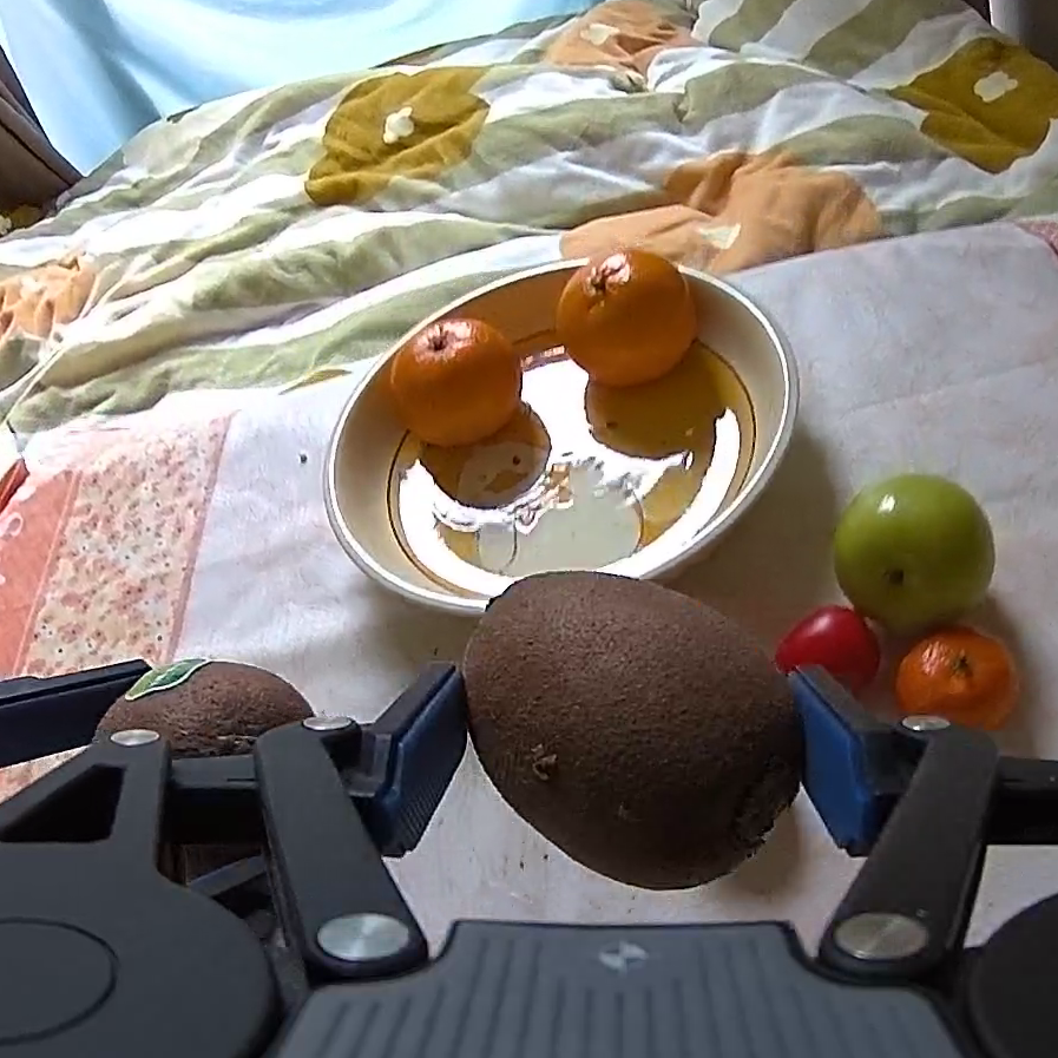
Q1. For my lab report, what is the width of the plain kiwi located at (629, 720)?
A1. 2 inches.

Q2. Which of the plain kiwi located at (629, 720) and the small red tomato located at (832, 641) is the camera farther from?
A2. The small red tomato.

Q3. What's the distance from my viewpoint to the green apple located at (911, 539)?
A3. 10 inches.

